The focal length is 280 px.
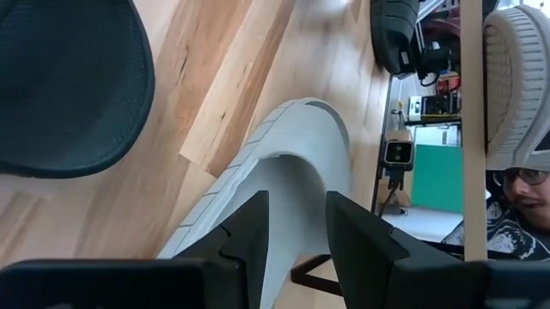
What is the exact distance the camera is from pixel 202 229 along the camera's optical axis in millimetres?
156

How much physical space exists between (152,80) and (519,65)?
0.630 feet

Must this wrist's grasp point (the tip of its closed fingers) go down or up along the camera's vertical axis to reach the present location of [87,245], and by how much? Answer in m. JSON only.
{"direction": "down", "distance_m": 0.020}

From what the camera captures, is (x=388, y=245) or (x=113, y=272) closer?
(x=113, y=272)

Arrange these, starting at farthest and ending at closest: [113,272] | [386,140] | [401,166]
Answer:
[386,140] > [401,166] > [113,272]

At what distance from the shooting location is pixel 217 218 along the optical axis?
16.8cm

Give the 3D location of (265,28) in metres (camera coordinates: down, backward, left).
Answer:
(-0.107, -0.232, 0.009)

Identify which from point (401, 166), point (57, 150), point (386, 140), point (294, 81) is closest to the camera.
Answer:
point (57, 150)

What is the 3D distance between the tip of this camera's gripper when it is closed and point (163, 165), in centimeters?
8.7

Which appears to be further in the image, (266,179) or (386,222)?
(266,179)

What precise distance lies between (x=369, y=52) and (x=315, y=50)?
19.9 cm

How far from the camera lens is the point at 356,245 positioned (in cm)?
7.6

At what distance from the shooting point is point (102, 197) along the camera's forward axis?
129 mm

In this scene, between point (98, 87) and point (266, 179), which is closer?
point (98, 87)

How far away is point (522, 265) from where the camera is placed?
36 millimetres

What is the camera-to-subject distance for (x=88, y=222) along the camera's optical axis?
124mm

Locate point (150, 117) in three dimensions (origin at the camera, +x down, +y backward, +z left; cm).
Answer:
(-2.1, -14.9, 6.8)

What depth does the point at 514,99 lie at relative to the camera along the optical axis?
154 mm

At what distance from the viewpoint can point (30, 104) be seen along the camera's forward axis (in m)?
0.087

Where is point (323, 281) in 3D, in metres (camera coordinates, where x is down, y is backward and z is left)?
(0.107, -0.237, -0.040)

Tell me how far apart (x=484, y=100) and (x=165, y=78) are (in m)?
0.202

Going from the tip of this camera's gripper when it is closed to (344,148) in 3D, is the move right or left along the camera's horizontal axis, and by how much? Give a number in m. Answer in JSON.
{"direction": "right", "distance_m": 0.044}

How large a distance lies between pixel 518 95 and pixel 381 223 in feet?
0.454

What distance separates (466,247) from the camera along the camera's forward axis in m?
0.185

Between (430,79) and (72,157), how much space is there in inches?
37.84

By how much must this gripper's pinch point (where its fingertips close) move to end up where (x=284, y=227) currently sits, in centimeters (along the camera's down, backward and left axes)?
(3.8, -11.6, 0.4)

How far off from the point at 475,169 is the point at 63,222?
232 mm
